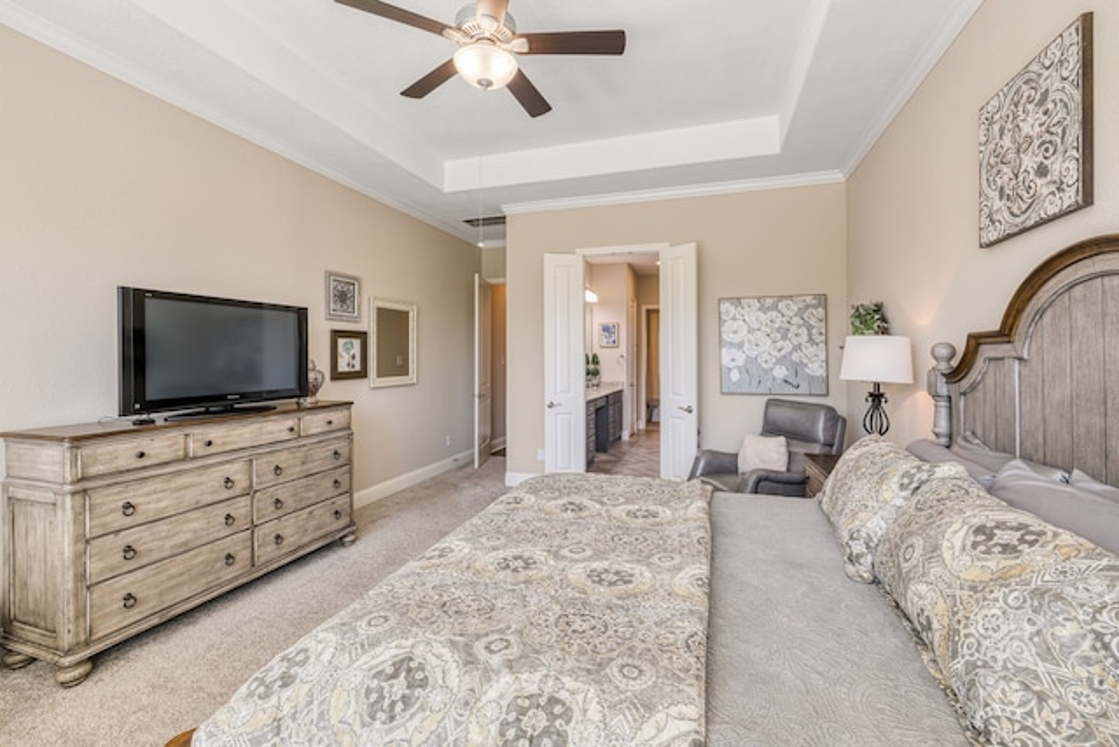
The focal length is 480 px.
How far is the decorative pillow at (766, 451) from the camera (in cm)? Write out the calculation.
Endpoints: (737, 453), (789, 453)
True span ≈ 36.7 cm
Span in the image = 789 − 737 = 52 px
Distance = focal length × true span / span in the image = 480 × 36.7 / 52 = 338.8 cm
